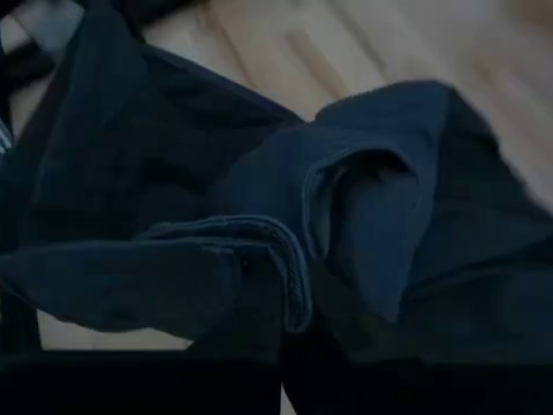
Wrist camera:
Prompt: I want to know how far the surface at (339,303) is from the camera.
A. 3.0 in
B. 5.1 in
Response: A.

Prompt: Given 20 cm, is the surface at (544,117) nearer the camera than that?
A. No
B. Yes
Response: A.

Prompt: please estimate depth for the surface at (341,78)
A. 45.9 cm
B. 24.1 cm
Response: A.

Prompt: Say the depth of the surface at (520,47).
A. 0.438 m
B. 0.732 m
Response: A.

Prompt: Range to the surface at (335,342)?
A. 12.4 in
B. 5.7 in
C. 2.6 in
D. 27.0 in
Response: C.

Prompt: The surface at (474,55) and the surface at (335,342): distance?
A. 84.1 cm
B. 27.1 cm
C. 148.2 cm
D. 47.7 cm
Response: D.

